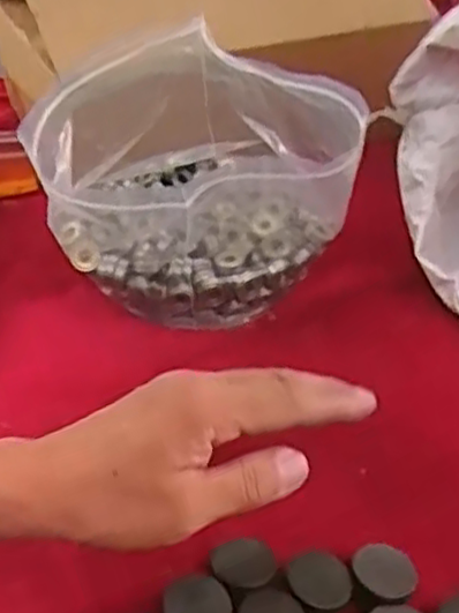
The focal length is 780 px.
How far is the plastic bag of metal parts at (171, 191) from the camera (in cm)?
55.1
